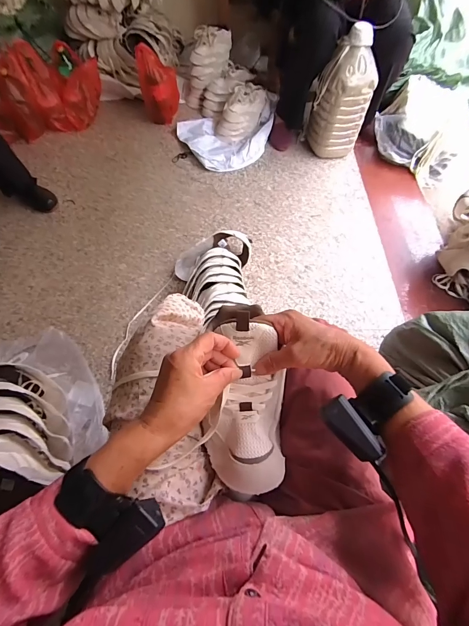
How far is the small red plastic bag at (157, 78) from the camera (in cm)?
133.6
